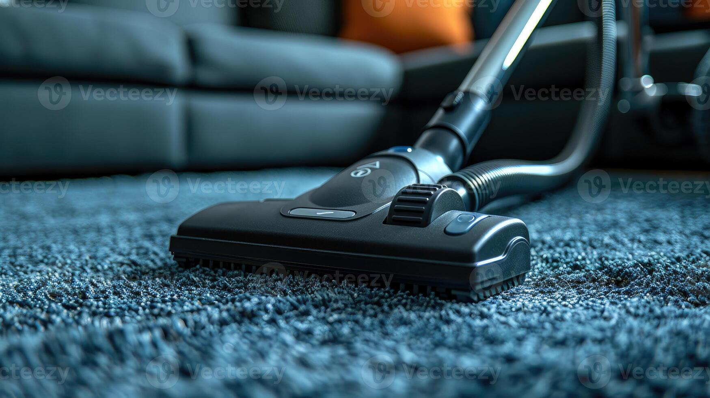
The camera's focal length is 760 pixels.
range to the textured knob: 0.61 meters
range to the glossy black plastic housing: 0.60 meters
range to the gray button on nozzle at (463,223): 0.59 meters
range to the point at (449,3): 2.28 meters
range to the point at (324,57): 1.87 meters
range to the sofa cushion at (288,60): 1.81 meters
